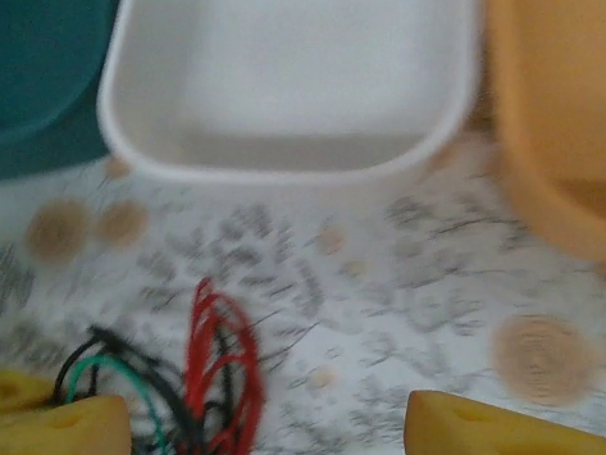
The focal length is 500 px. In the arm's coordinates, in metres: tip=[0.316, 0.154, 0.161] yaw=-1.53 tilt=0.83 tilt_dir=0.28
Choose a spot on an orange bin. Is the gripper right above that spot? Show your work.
Orange bin: at (578, 7)
Going straight down, the gripper lands at: (346, 415)
Offset right in the picture: about 0.134 m
Offset up in the picture: about 0.192 m
Picture right, in the arm's axes = (cos(yaw), sin(yaw)) = (cos(-1.53), sin(-1.53)) = (0.041, -0.999)
Picture up, in the arm's axes = (-sin(yaw), cos(yaw)) = (0.999, 0.041)
Move = offset right * picture right + offset up * picture up = 0.134 * (0.041, -0.999) + 0.192 * (0.999, 0.041) = (0.197, -0.126) m
New position = tip + move = (0.316, 0.154) + (0.197, -0.126) = (0.513, 0.028) m
Length of the move = sqrt(0.197^2 + (-0.126)^2) = 0.234 m
Lined up (within 0.02 m)? 0.234 >= 0.02, so no
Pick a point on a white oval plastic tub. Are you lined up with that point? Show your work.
White oval plastic tub: at (287, 55)
Going straight down, the gripper lands at: (346, 415)
Offset right in the picture: about -0.017 m
Offset up in the picture: about 0.195 m
Picture right, in the arm's axes = (cos(yaw), sin(yaw)) = (cos(-1.53), sin(-1.53)) = (0.041, -0.999)
Picture up, in the arm's axes = (-sin(yaw), cos(yaw)) = (0.999, 0.041)
Move = offset right * picture right + offset up * picture up = -0.017 * (0.041, -0.999) + 0.195 * (0.999, 0.041) = (0.194, 0.025) m
New position = tip + move = (0.316, 0.154) + (0.194, 0.025) = (0.510, 0.179) m
Length of the move = sqrt(0.194^2 + 0.025^2) = 0.196 m
Lined up (within 0.02 m)? 0.196 >= 0.02, so no
